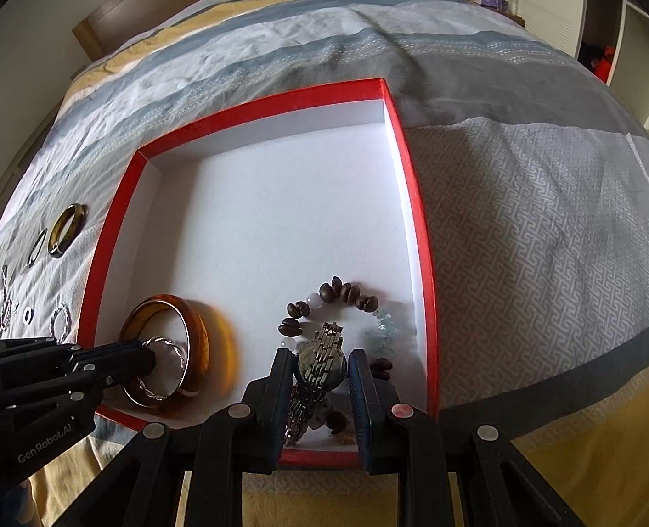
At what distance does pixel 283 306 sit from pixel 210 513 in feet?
0.37

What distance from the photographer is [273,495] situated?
0.10 meters

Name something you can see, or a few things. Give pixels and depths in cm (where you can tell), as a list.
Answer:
- silver watch (321, 357): 11.2 cm
- bead bracelet (342, 293)

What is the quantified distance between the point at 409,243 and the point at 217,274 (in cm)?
11.2

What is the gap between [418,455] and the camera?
5.5cm

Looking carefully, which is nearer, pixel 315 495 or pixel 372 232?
pixel 315 495

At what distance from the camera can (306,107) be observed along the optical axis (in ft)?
0.57

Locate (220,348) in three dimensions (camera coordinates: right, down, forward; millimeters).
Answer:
(-56, 45, 141)

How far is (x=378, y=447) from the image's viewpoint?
6.4 cm

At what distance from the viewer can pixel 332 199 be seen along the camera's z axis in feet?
0.55

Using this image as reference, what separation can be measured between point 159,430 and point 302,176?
0.16 m

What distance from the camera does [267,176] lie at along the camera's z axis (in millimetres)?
187

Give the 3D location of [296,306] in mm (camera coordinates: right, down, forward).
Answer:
(-13, 21, 136)

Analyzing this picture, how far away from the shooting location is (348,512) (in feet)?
0.30

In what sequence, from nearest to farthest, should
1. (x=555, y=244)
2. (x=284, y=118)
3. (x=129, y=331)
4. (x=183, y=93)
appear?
(x=555, y=244)
(x=129, y=331)
(x=284, y=118)
(x=183, y=93)

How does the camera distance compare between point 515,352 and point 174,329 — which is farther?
point 174,329

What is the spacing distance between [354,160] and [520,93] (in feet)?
0.68

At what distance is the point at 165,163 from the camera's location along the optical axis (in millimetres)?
208
